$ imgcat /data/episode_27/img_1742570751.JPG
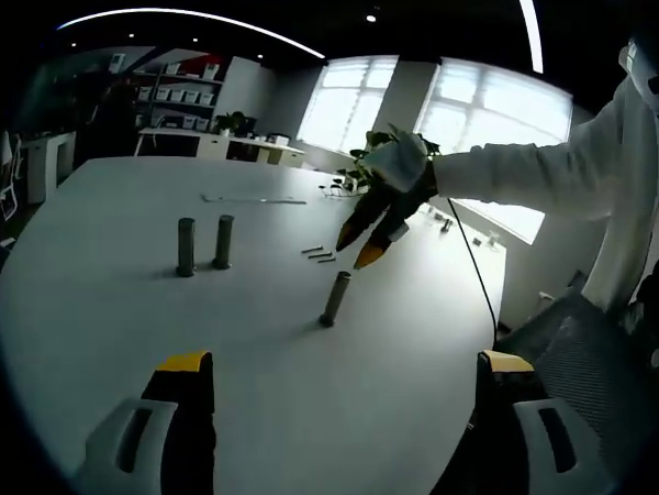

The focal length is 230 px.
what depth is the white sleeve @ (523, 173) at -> Approximately 0.7 feet.
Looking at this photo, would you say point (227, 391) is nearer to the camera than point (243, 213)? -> Yes
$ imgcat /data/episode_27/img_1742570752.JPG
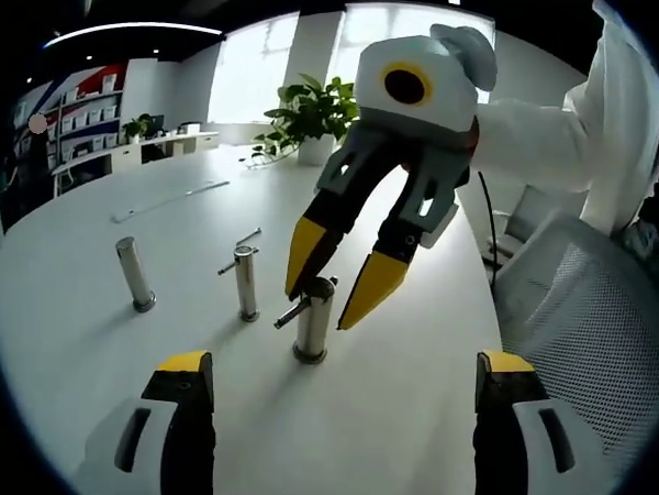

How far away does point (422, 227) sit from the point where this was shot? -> 0.4 feet from the camera.
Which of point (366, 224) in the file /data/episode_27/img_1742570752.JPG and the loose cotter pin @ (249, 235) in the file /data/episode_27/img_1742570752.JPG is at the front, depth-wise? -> It looks like the loose cotter pin @ (249, 235) in the file /data/episode_27/img_1742570752.JPG is nearer.
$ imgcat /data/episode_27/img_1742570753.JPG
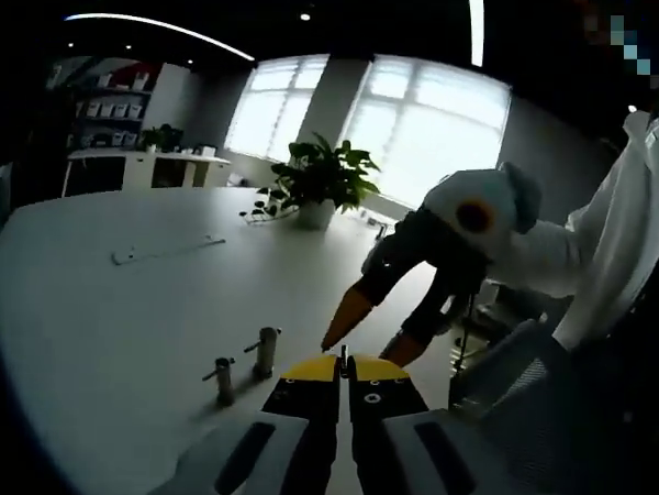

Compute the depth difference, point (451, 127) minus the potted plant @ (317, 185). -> About 3.9 feet.
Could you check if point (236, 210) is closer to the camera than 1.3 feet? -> No
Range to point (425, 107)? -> Close to 6.9 feet.
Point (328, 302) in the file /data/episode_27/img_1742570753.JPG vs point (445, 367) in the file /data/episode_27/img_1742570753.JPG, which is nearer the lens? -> The closer one is point (445, 367) in the file /data/episode_27/img_1742570753.JPG.
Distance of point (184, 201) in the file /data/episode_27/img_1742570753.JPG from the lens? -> Around 2.4 feet.
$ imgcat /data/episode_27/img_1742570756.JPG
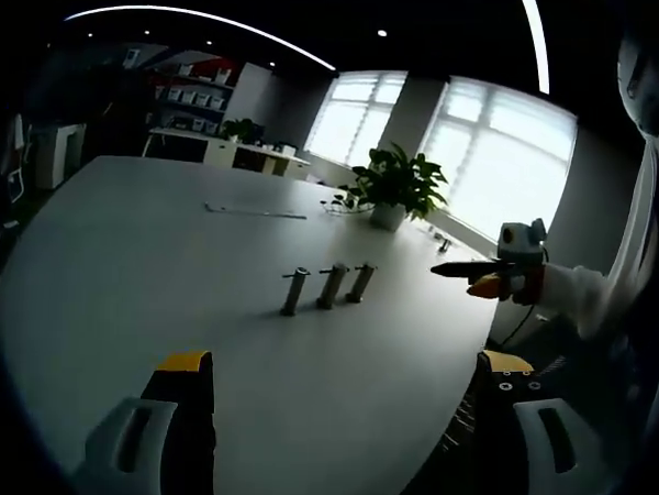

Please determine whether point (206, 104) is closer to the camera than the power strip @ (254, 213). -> No
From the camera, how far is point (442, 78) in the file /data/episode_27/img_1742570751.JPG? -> Depth: 6.9 feet.
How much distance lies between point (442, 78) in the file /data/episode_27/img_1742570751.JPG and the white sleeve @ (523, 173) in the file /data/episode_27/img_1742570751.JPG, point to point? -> Estimated: 9.7 feet.
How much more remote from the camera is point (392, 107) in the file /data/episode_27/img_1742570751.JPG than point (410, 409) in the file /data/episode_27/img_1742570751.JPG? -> Looks like 8.0 feet.
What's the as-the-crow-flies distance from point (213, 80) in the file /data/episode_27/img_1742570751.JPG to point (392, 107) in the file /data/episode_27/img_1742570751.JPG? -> Straight line: 12.5 feet.
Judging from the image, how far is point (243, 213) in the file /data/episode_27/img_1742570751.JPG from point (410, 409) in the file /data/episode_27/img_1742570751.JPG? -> Straight line: 1.4 feet.
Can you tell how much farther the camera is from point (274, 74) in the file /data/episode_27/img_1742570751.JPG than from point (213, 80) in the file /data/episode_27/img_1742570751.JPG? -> 2.8 feet more distance.
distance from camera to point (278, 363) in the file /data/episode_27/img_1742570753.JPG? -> The camera is 0.9 feet from point (278, 363) in the file /data/episode_27/img_1742570753.JPG.
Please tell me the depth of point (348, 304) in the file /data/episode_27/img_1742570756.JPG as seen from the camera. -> It's roughly 1.2 feet from the lens.
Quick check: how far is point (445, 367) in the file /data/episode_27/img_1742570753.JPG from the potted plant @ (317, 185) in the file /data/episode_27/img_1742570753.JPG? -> That's roughly 2.2 feet.
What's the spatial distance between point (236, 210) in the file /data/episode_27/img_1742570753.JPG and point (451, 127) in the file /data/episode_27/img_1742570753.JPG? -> Estimated: 7.6 feet.
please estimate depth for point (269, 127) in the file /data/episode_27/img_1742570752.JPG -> The depth is 9.3 feet.
